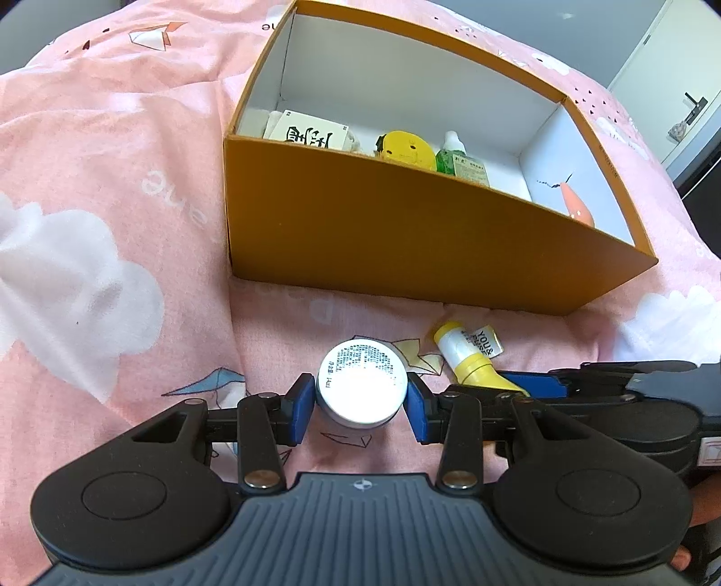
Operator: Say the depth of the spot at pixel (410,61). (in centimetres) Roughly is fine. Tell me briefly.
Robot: From where the picture was taken, the spot at pixel (410,61) is about 25 cm away.
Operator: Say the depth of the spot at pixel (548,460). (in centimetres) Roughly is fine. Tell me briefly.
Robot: From where the picture was taken, the spot at pixel (548,460) is about 6 cm away.
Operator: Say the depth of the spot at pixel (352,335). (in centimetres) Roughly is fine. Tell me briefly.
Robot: From where the picture was taken, the spot at pixel (352,335) is about 20 cm away.
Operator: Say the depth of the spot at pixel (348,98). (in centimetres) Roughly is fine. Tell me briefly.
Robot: From where the picture was taken, the spot at pixel (348,98) is about 29 cm away.
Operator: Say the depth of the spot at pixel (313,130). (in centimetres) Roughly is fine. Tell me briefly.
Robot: From where the picture was taken, the spot at pixel (313,130) is about 23 cm away.
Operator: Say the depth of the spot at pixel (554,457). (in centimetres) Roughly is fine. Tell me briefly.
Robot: From where the picture was taken, the spot at pixel (554,457) is about 6 cm away.
